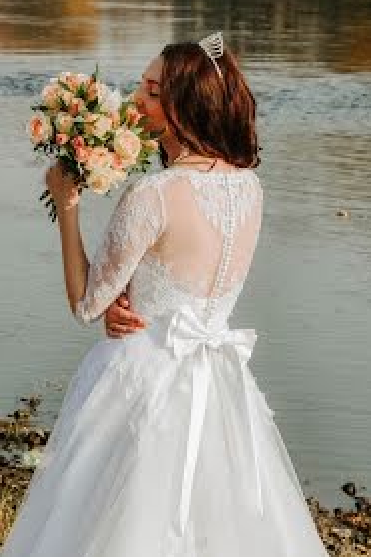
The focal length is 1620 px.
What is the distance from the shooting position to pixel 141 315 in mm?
4952

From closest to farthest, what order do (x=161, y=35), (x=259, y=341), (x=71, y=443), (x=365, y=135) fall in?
(x=71, y=443), (x=259, y=341), (x=365, y=135), (x=161, y=35)

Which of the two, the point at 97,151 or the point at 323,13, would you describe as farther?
the point at 323,13

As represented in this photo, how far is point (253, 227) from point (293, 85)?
82.2 feet

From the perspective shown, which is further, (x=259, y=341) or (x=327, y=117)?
(x=327, y=117)

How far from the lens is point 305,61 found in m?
33.1

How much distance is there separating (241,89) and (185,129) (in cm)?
21

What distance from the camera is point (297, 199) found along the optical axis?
20950 mm

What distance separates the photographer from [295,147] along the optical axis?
80.0 feet

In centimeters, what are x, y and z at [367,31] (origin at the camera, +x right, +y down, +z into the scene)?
(435, -588, 3912)

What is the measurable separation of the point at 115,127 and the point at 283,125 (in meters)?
21.4

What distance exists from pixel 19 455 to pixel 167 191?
23.8ft

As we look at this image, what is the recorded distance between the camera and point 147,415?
4.81 metres

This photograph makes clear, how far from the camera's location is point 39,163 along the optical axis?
22970mm

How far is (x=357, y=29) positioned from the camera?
129ft

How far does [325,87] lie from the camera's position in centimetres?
2975

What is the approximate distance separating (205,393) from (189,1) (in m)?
40.7

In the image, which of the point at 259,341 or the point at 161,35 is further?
the point at 161,35

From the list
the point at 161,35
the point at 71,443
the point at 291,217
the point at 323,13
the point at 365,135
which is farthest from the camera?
the point at 323,13

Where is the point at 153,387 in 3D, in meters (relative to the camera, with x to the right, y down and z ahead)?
(-0.10, 0.33, 4.85)

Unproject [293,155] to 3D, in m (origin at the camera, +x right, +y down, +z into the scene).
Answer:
(1.58, -1.79, 23.79)

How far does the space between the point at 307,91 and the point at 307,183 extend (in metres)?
7.62

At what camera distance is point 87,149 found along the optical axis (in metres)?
4.91
